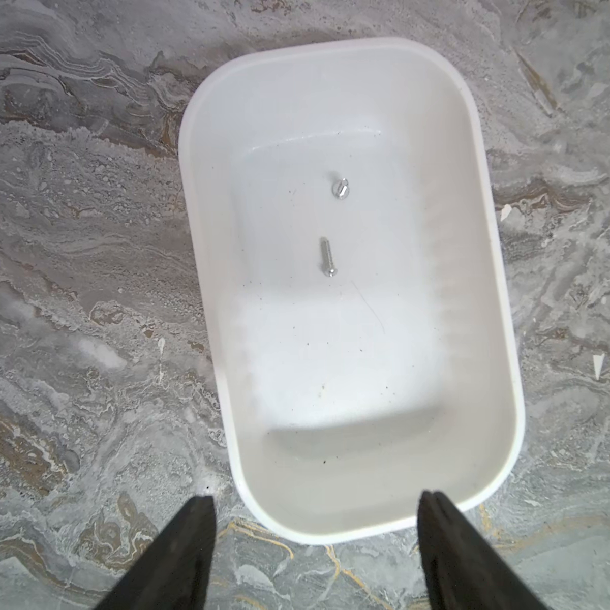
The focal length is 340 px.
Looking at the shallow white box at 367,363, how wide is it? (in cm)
15.9 cm
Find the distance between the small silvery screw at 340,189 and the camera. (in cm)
23.5 cm
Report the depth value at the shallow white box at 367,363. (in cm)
24.1 cm
